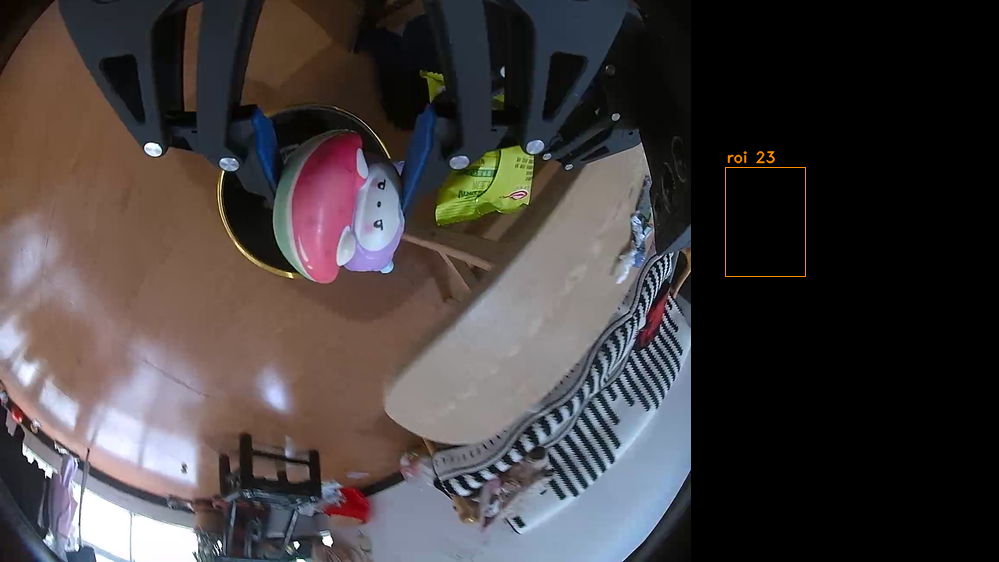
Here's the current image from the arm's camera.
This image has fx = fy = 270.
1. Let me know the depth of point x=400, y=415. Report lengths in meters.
0.310 metres
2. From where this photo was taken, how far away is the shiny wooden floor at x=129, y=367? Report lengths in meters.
0.713 metres
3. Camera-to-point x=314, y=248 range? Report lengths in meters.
0.098 metres
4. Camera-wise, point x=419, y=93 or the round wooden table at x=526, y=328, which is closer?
the round wooden table at x=526, y=328
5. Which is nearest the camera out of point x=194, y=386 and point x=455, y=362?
point x=455, y=362
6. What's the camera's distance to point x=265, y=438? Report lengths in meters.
1.038 metres
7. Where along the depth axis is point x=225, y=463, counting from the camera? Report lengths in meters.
1.049 metres
